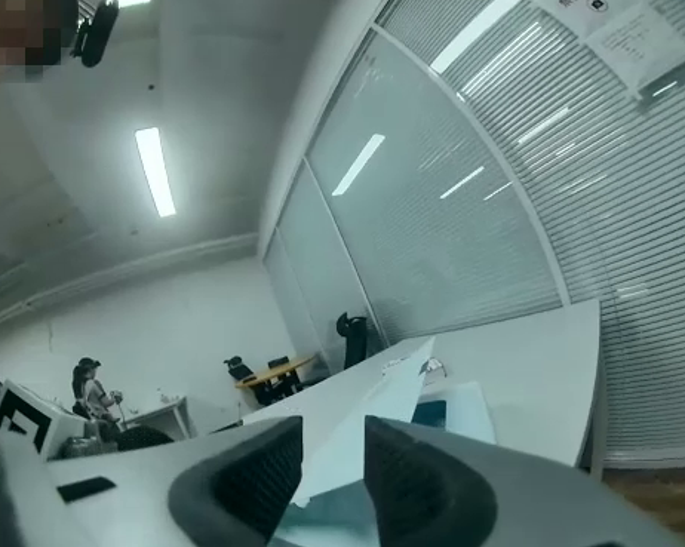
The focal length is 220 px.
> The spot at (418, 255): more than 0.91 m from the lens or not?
yep
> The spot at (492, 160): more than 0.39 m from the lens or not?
yep
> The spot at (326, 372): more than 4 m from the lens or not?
nope
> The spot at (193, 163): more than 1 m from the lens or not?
yep
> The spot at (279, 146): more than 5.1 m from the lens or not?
nope
